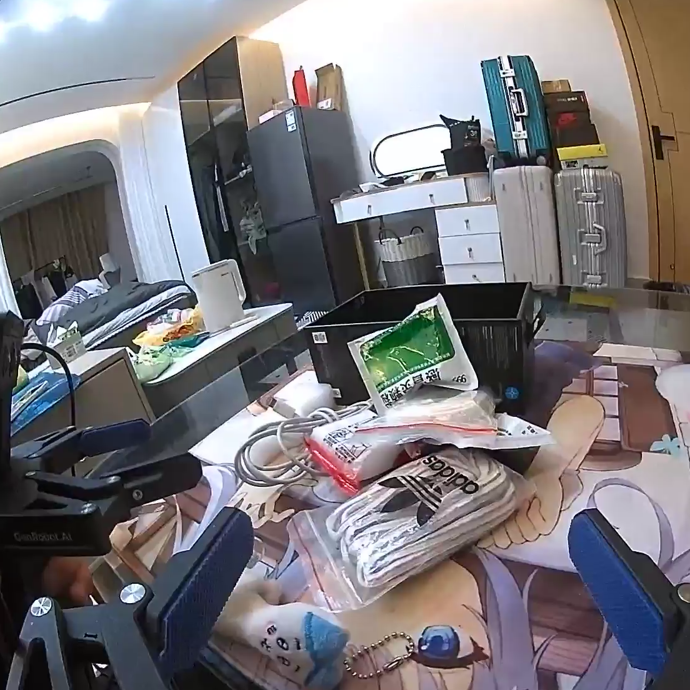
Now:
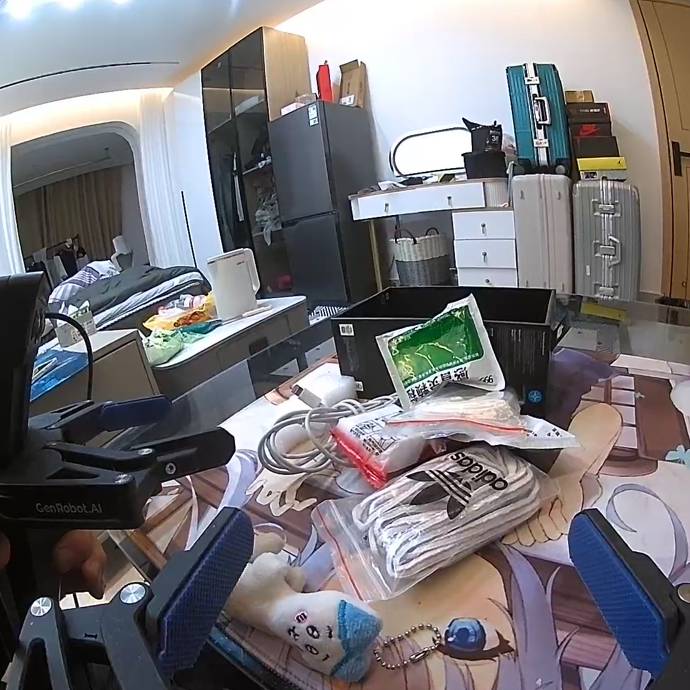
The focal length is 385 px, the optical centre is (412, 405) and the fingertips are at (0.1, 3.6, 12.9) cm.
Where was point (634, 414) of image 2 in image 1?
[617, 404]
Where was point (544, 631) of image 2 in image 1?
[520, 637]
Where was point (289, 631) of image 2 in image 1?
[261, 643]
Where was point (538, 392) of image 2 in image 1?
[515, 388]
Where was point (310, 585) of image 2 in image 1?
[287, 597]
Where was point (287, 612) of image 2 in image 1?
[259, 625]
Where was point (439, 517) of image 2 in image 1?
[409, 523]
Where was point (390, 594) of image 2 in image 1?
[360, 603]
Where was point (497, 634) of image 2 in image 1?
[471, 641]
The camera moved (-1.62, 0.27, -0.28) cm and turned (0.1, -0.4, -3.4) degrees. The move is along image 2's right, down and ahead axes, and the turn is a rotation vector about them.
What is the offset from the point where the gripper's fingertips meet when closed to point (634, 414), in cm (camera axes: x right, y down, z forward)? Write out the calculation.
In image 1: (617, 404)
Lens distortion: too large to triangulate
Estimated depth ≈ 27.2 cm
Right of the camera ≈ 17.8 cm
Down from the camera ≈ 0.7 cm
From the fingertips = (right, down, depth) − fingertips = (17.8, 0.7, 27.2) − (0.1, 3.6, 12.9) = (17.7, -2.9, 14.3) cm
Between the fingers? no
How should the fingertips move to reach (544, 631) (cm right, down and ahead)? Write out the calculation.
In image 1: (520, 637)
Lens distortion: too large to triangulate
Estimated depth ≈ 13.6 cm
Right of the camera ≈ 5.6 cm
Down from the camera ≈ 9.6 cm
From the fingertips = (right, down, depth) − fingertips = (5.6, 9.6, 13.6) − (0.1, 3.6, 12.9) = (5.5, 6.0, 0.7) cm
Between the fingers? no
